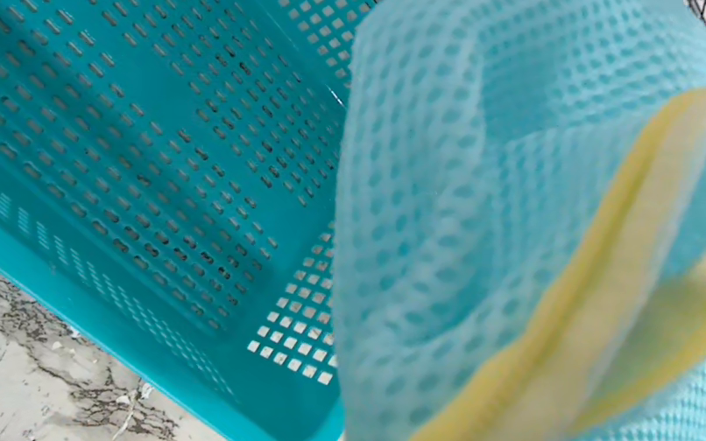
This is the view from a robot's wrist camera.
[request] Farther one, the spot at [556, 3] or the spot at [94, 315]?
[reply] The spot at [94, 315]
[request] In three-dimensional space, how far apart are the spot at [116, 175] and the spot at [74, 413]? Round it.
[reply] 0.13 m
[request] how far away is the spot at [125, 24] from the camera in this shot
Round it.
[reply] 0.37 m
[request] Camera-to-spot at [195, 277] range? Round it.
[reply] 0.40 m
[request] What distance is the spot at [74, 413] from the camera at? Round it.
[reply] 0.37 m
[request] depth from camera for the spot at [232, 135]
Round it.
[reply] 0.42 m
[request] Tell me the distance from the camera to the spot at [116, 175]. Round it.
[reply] 0.37 m
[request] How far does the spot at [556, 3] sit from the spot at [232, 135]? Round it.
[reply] 0.34 m
